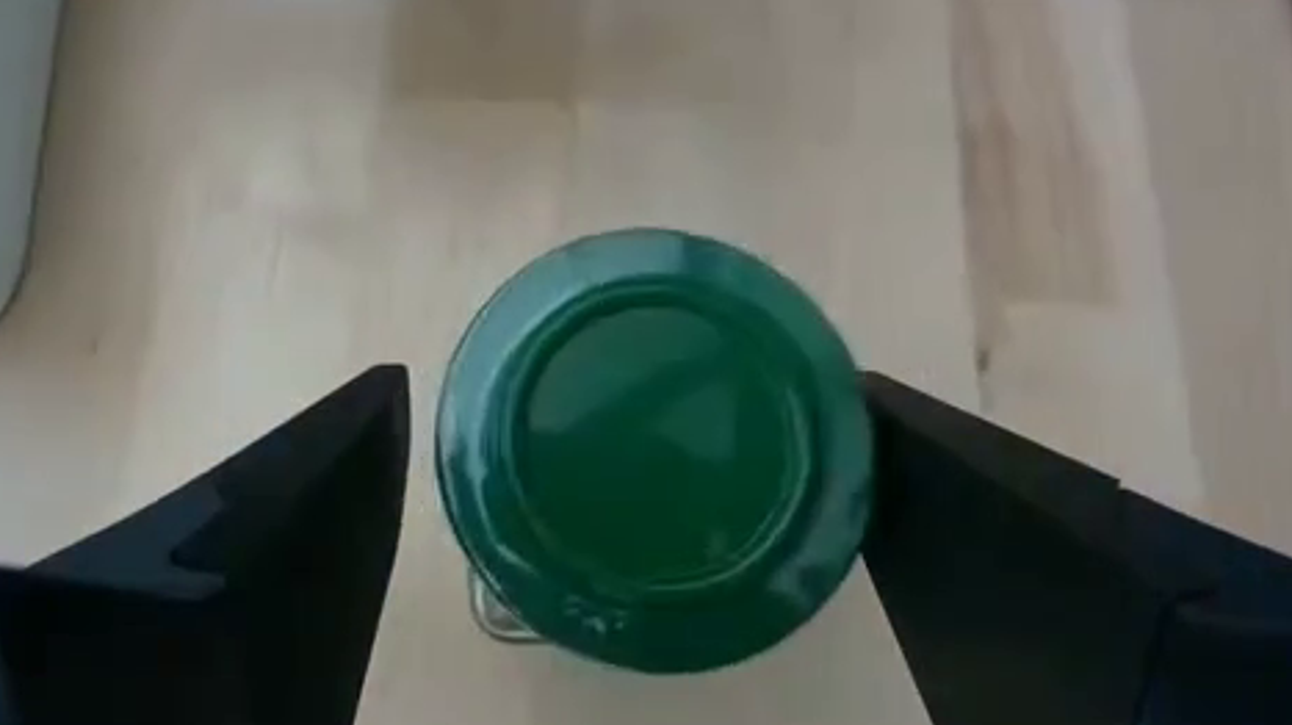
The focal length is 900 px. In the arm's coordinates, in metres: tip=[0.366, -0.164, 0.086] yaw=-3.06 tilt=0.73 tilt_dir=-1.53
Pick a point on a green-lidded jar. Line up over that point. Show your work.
Green-lidded jar: pixel (657, 441)
Going straight down, the gripper lands at: (603, 411)
Offset right in the image: about 0.001 m
Offset up in the image: about -0.008 m
Image right, in the arm's axes = (cos(yaw), sin(yaw)) = (cos(-3.06), sin(-3.06)) = (-0.997, -0.082)
Image up, in the arm's axes = (-sin(yaw), cos(yaw)) = (0.082, -0.997)
Move = offset right * image right + offset up * image up = 0.001 * (-0.997, -0.082) + (-0.008) * (0.082, -0.997) = (-0.002, 0.008) m
New position = tip + move = (0.366, -0.164) + (-0.002, 0.008) = (0.364, -0.156) m
Distance to move = sqrt((-0.002)^2 + 0.008^2) = 0.008 m
Lined up already (within 0.02 m)? 0.008 < 0.02, so yes
